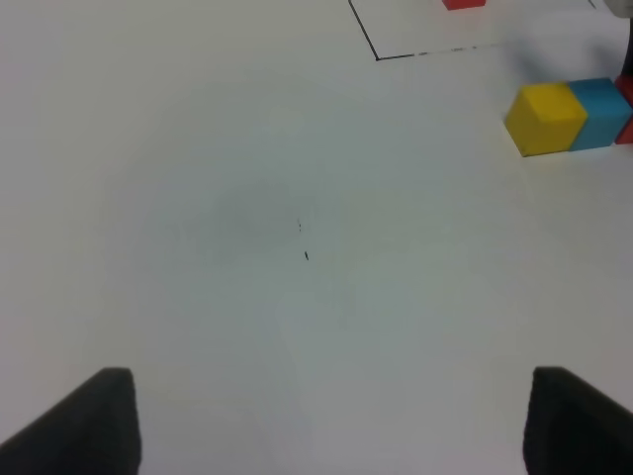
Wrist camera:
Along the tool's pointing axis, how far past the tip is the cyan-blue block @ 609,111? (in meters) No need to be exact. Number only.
0.35
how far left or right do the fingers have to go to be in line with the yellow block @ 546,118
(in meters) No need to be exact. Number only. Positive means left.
-0.16
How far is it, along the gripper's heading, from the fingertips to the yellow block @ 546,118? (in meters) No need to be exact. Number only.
0.34
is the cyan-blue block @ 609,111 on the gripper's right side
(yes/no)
yes
